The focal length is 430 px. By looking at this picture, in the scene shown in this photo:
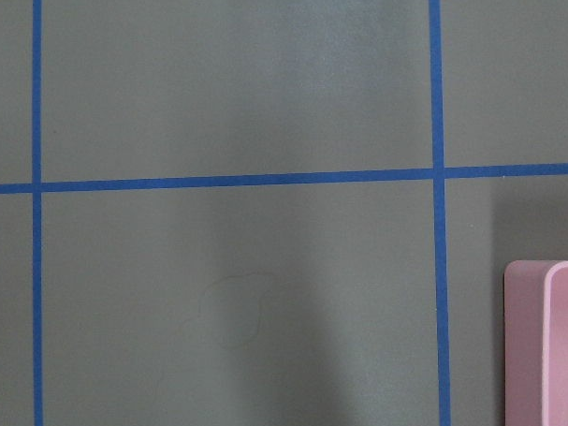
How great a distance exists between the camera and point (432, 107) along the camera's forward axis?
39.7 cm

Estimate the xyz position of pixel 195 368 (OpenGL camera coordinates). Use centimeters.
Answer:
(-8.7, -15.2, -42.4)

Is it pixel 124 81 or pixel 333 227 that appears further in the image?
pixel 124 81

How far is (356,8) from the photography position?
408mm

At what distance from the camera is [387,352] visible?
0.399 metres

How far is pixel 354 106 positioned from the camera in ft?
1.334

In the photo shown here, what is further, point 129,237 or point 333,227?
point 129,237

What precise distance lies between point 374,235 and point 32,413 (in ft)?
1.290

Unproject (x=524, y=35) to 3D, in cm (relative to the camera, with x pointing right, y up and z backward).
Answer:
(21.7, 16.0, -38.7)

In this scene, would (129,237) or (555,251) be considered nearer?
(555,251)

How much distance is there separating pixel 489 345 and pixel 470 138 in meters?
0.188

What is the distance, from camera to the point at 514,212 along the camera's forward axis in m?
0.386

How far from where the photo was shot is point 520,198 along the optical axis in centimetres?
38.5

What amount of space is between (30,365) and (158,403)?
0.466 ft

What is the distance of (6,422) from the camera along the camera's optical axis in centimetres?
45.0

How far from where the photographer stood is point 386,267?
0.400m

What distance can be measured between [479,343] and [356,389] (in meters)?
0.119

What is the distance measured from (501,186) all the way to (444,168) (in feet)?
0.171

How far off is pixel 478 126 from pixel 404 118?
0.066 m

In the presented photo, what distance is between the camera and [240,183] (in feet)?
1.380

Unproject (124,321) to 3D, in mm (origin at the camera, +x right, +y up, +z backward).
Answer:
(-159, -109, -434)
